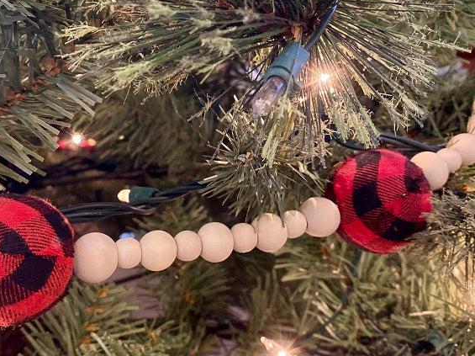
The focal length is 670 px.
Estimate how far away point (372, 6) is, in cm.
18.9
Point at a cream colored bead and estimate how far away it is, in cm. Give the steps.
Position in the image: (95, 257)
Edges: (92, 282), (97, 232)
Size in pixels = √((97 − 92)² + (282 − 232)²) = 50 px
True size ≈ 1.5 cm
Distance = focal length × true size ÷ size in pixels = 670 × 1.5 ÷ 50 = 20.1 cm
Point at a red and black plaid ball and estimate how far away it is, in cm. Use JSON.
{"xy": [7, 259], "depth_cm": 18.9}
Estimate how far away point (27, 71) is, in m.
0.222
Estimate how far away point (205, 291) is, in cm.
31.2
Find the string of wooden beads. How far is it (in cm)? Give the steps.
Position in the image: (200, 242)
Edges: (74, 263), (339, 217)
Size in pixels = √((339 − 74)² + (263 − 217)²) = 269 px
True size ≈ 8.8 cm
Distance = focal length × true size ÷ size in pixels = 670 × 8.8 ÷ 269 = 21.9 cm
